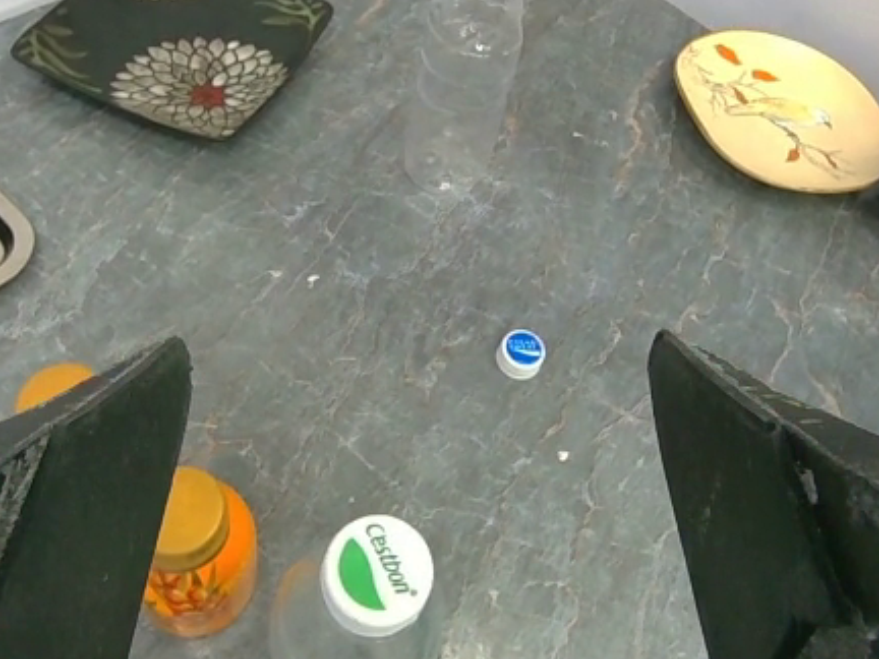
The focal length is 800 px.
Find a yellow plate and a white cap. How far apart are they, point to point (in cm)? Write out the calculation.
Yellow plate: pixel (776, 106), depth ≈ 72.6 cm
White cap: pixel (379, 570), depth ≈ 22.7 cm
Difference in the image plane ≈ 40.2 cm
Depth difference = 72.6 − 22.7 = 49.9 cm
Distance = √(difference in the image plane² + depth difference²) = √(40.2² + 49.9²) = 64.1 cm
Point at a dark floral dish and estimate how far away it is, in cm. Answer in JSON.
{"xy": [180, 39], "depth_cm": 65.2}
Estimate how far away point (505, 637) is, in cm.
43.7
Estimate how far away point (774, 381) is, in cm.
56.3
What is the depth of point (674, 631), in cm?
45.2
